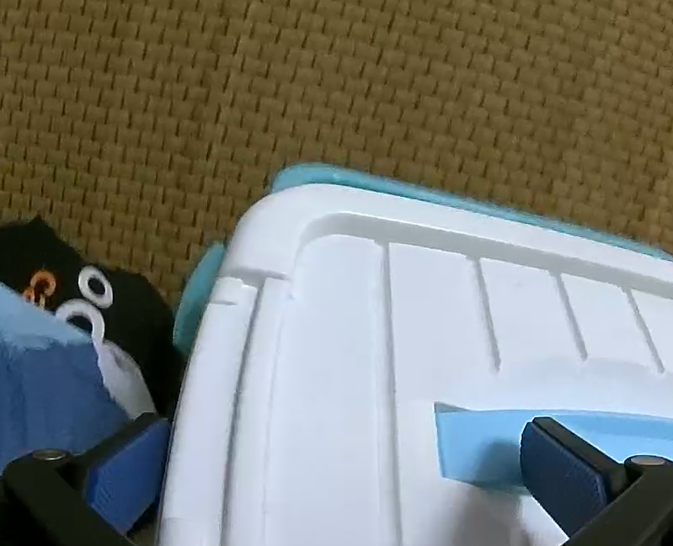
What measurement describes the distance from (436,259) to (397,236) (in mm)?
15

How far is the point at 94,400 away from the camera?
29.4 cm

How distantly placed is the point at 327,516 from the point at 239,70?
0.328 m

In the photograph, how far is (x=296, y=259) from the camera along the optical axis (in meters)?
0.193

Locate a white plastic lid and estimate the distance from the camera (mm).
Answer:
[441, 348], 182 mm

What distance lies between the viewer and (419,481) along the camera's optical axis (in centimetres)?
14.6

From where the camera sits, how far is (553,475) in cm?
12.3

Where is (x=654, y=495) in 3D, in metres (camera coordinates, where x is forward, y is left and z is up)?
(0.084, -0.049, -0.034)

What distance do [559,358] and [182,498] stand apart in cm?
12.3

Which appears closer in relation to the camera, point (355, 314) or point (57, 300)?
point (355, 314)

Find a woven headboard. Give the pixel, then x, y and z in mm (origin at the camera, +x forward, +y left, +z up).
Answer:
(441,3), at (390, -70, 180)

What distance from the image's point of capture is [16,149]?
40.5 centimetres

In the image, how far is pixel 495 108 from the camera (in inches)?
16.44

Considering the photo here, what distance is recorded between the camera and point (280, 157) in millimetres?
419

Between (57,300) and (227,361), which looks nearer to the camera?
(227,361)

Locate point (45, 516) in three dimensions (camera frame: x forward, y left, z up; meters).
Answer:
(0.077, 0.041, -0.034)

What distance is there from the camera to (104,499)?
104mm

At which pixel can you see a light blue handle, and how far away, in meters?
(483, 441), 0.158 meters

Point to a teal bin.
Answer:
(296, 175)

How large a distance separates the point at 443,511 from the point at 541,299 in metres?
0.093

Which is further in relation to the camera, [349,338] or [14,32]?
[14,32]
